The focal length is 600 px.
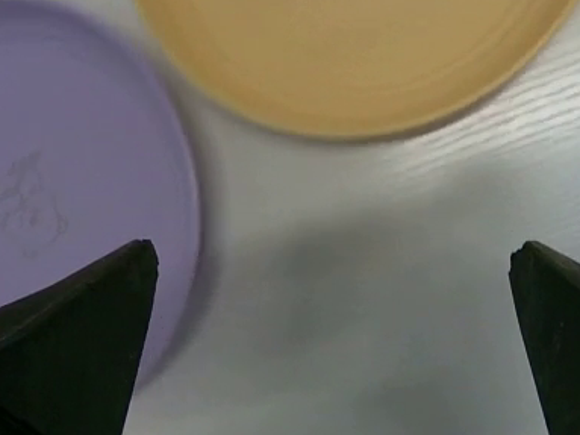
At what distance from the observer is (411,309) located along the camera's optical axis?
248 millimetres

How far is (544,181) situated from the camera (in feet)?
0.750

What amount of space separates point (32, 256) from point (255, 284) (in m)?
0.113

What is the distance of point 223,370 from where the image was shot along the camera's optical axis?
275 millimetres

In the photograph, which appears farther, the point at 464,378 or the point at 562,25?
the point at 464,378

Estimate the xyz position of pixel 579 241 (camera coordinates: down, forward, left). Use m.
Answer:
(0.010, 0.227, -0.114)

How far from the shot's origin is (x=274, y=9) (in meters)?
0.252

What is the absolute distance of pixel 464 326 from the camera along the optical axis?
0.795 ft

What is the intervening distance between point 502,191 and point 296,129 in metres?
0.086

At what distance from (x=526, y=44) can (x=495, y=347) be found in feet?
0.395

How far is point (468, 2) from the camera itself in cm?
22.9

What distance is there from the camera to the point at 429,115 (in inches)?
8.49

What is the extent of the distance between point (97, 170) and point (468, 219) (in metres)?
0.170

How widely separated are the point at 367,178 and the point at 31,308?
0.543 ft

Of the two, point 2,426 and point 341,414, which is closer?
point 2,426

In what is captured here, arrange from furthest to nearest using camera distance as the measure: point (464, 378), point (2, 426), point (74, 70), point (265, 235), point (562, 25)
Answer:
1. point (74, 70)
2. point (265, 235)
3. point (464, 378)
4. point (562, 25)
5. point (2, 426)

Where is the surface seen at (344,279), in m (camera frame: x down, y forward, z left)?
(0.026, 0.256, -0.024)

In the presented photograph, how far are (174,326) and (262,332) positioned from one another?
0.131 feet

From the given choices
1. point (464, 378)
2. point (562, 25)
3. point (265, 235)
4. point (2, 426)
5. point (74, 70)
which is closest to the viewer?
point (2, 426)

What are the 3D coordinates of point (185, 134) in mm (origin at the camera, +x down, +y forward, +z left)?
(-38, 272, 47)

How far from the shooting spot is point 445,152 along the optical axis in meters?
0.239

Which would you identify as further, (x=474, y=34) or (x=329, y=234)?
(x=329, y=234)

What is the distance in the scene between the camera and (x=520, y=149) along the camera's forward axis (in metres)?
0.230
